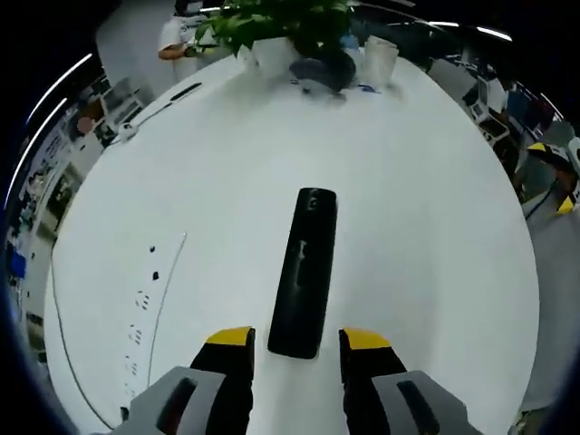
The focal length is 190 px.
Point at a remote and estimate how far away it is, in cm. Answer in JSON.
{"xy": [304, 270], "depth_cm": 16.0}
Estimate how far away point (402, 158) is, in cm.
23.5
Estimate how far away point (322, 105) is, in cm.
30.1
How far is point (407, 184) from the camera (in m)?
0.21
